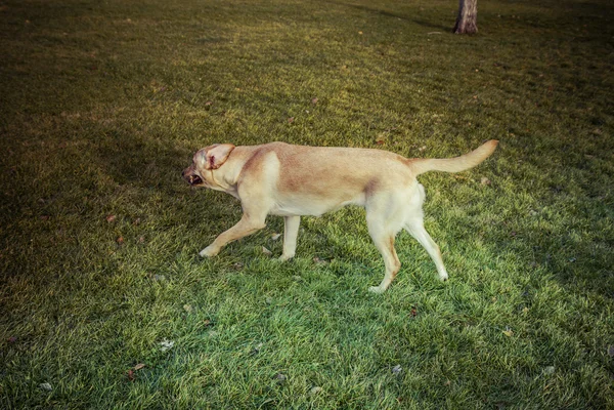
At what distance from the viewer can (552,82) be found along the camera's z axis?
38.9ft

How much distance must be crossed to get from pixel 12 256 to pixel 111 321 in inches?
60.7

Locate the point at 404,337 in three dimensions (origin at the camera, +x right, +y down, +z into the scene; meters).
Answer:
(0.84, 1.14, 3.65)

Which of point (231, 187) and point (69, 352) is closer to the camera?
point (69, 352)

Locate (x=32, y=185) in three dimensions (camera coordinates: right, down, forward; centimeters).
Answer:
(-360, -26, 557)

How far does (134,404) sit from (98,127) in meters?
5.93

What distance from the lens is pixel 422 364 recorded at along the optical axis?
3.39 metres

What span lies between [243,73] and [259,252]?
305 inches

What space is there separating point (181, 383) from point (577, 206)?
559 cm

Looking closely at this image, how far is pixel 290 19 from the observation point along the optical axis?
1880cm

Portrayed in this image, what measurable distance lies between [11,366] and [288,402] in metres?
2.02

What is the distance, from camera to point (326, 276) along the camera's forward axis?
436 centimetres

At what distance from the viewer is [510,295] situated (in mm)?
4188

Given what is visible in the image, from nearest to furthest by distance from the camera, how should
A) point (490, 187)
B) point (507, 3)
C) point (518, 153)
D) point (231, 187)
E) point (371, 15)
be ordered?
point (231, 187)
point (490, 187)
point (518, 153)
point (371, 15)
point (507, 3)

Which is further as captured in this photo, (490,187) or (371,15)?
(371,15)

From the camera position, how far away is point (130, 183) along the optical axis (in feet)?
19.3

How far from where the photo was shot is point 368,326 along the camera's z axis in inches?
148

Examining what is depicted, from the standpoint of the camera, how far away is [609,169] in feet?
23.0

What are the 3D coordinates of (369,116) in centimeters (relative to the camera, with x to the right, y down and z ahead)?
(131, -185, 888)

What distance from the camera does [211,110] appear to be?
28.6 feet

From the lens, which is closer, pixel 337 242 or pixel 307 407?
pixel 307 407

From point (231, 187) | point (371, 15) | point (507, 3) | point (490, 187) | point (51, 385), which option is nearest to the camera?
point (51, 385)

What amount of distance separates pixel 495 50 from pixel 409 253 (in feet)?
43.5
